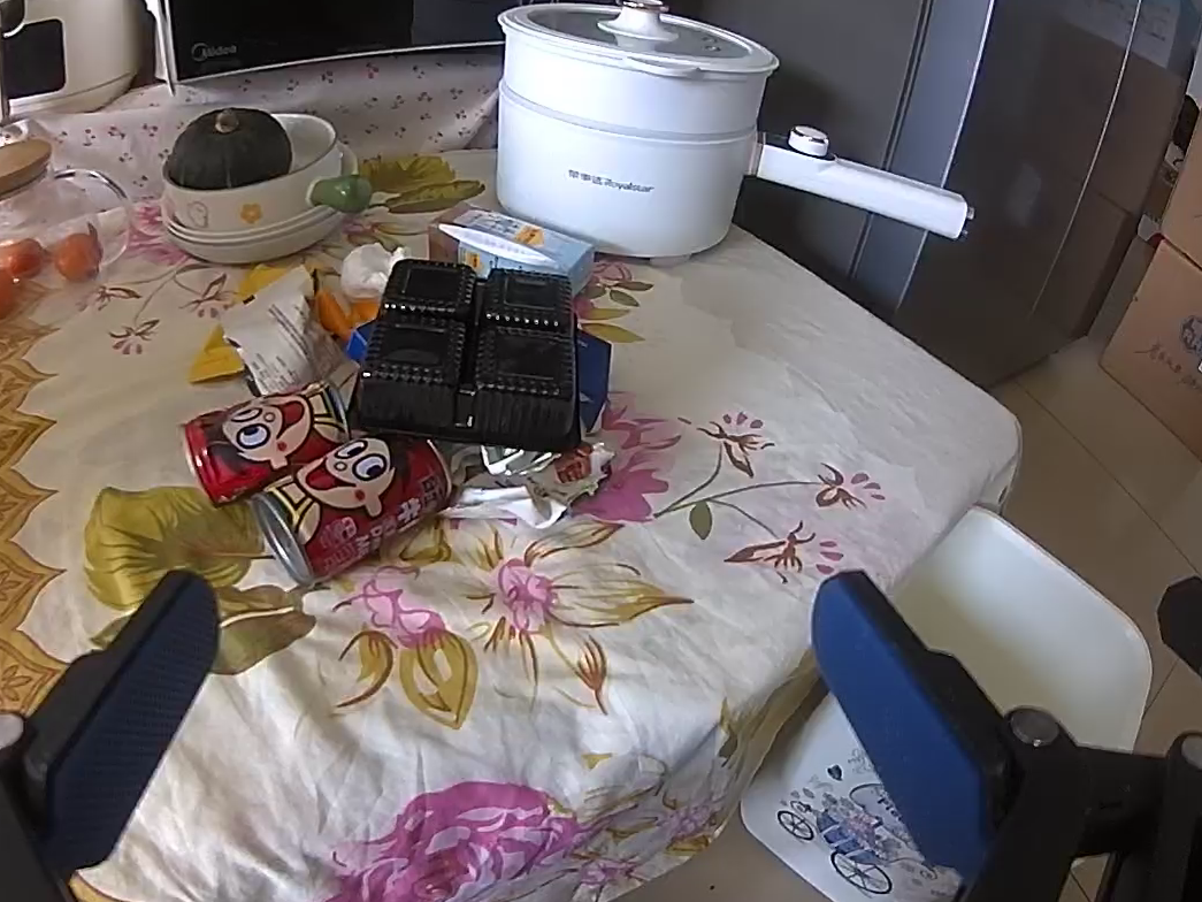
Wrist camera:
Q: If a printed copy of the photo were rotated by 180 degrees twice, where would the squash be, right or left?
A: left
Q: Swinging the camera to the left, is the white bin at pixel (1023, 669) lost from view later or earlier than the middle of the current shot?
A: earlier
